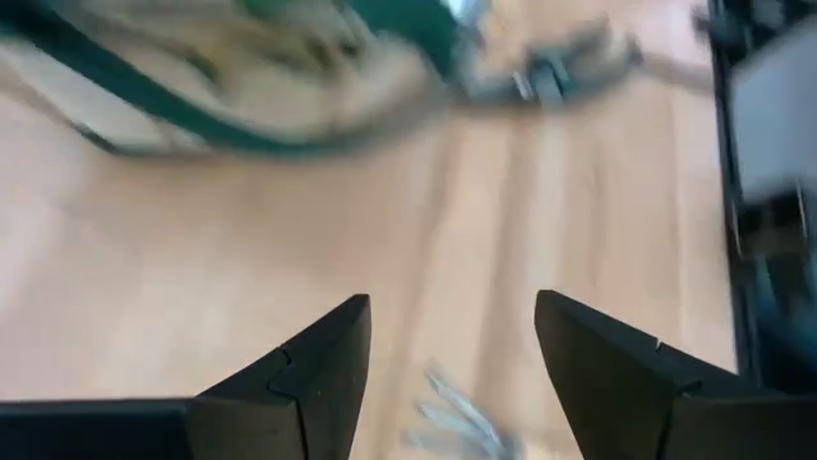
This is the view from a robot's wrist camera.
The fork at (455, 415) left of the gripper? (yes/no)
no
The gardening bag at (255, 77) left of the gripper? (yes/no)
yes
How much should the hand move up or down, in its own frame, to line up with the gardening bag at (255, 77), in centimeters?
up by 6.0 centimeters
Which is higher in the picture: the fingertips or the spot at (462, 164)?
the spot at (462, 164)
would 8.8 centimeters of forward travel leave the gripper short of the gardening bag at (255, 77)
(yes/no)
yes
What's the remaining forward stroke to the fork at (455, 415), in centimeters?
~8.5 centimeters
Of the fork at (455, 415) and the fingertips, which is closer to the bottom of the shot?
the fork at (455, 415)
